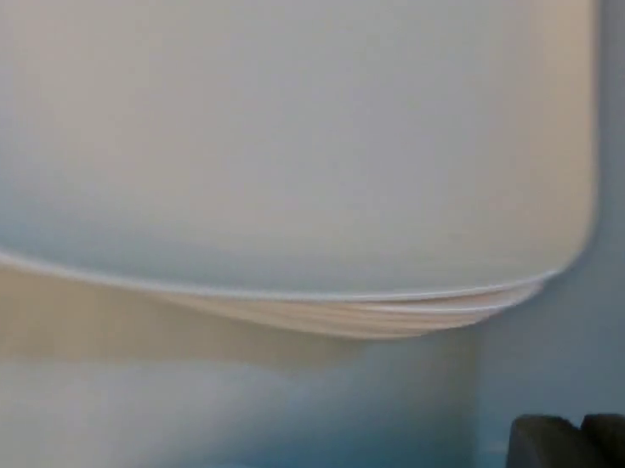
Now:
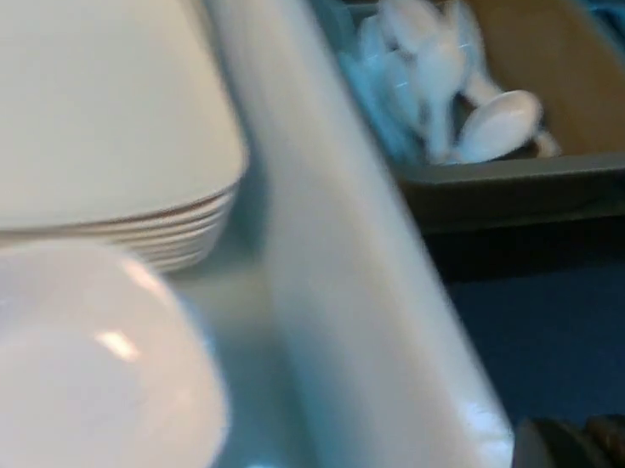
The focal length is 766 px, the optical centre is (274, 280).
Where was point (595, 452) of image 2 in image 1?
on the gripper
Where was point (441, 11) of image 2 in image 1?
out of view
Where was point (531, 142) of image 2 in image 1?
out of view
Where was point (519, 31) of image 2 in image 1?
out of view
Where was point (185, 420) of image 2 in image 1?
out of view
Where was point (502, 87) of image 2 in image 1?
out of view
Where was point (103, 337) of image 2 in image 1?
out of view
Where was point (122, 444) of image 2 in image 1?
out of view
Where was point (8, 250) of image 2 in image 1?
out of view
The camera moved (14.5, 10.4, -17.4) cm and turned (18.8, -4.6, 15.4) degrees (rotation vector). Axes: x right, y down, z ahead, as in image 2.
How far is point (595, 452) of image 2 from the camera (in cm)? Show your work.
Same point in image 1: it moves with the camera, so can't triangulate
Estimated depth: about 10.3 cm
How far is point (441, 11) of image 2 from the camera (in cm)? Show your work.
Same point in image 1: out of view, so can't triangulate
Estimated depth: about 65.9 cm
